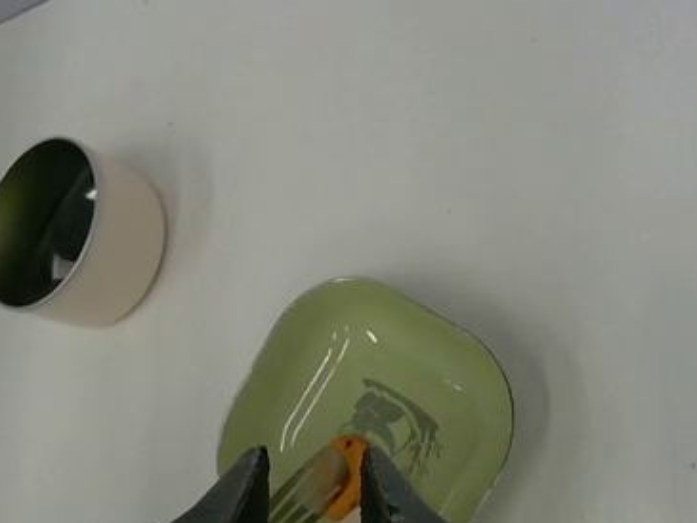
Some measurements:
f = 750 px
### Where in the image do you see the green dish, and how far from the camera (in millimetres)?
[461, 399], 357 mm

